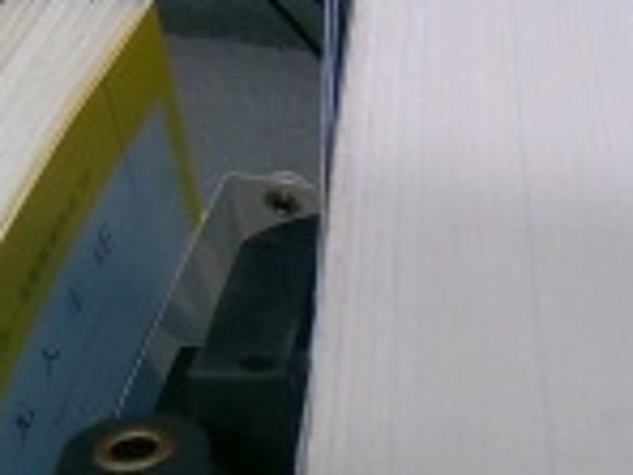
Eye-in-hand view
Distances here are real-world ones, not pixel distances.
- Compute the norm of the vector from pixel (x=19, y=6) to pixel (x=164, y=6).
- 144.1 cm.
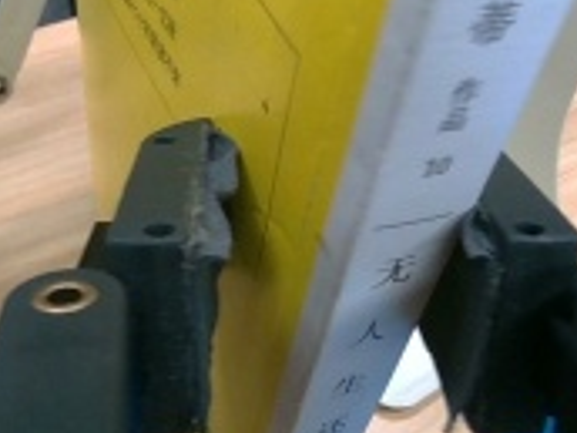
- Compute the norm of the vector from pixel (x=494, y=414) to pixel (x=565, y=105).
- 15.6 cm.
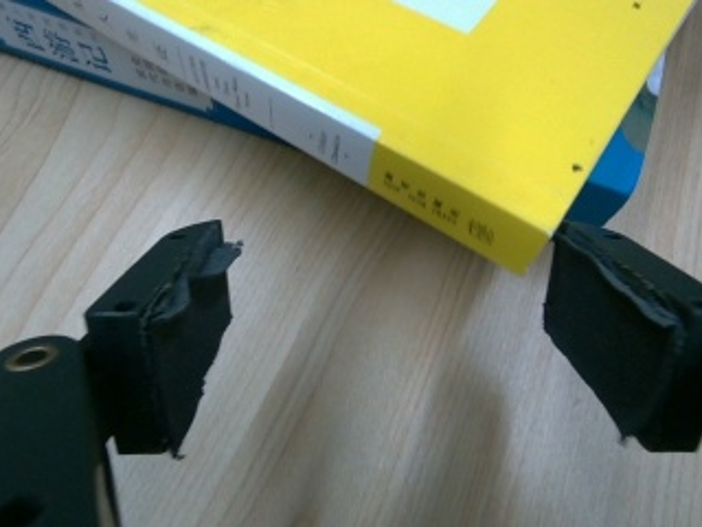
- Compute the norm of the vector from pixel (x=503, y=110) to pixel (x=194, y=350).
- 7.8 cm.
